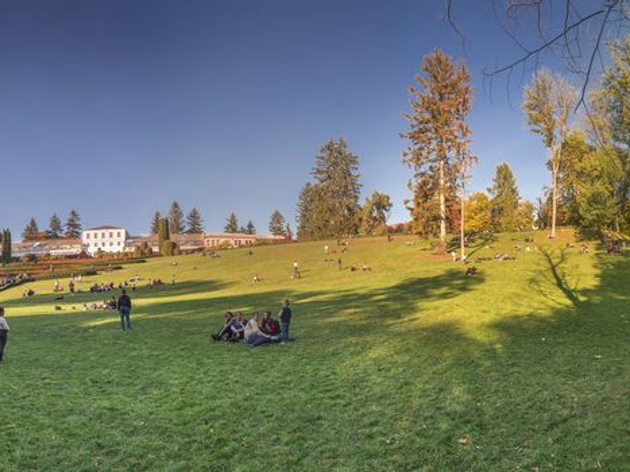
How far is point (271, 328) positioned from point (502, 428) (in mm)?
9855

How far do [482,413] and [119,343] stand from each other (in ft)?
42.0

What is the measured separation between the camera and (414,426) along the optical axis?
924 cm

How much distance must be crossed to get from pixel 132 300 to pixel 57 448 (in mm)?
33565

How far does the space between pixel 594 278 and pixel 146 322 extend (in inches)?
947

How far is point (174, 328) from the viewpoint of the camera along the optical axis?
71.8 ft

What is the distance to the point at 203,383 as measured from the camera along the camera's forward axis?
12261mm

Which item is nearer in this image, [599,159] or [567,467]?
[567,467]

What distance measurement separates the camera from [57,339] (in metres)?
19.4

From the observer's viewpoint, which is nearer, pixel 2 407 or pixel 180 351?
pixel 2 407

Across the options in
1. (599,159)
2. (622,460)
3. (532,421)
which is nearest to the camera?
(622,460)

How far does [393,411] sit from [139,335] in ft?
42.3

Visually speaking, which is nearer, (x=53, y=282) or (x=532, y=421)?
(x=532, y=421)

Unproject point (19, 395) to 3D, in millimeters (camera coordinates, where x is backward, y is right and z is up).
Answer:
(-10939, -6320, -3427)

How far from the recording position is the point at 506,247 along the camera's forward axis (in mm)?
51540

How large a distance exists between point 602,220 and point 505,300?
40234 millimetres

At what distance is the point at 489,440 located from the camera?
27.9 ft

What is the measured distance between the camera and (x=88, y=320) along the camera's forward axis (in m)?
25.9

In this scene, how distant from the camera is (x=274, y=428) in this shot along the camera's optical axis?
924cm

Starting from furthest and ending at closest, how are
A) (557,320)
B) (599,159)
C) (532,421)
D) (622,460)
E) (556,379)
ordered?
(599,159) → (557,320) → (556,379) → (532,421) → (622,460)

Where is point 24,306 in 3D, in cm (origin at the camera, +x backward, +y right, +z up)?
(-3680, -2085, -510)

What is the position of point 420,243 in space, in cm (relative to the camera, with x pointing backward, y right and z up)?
(-6071, 1096, -79)

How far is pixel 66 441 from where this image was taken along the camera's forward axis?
8.43m
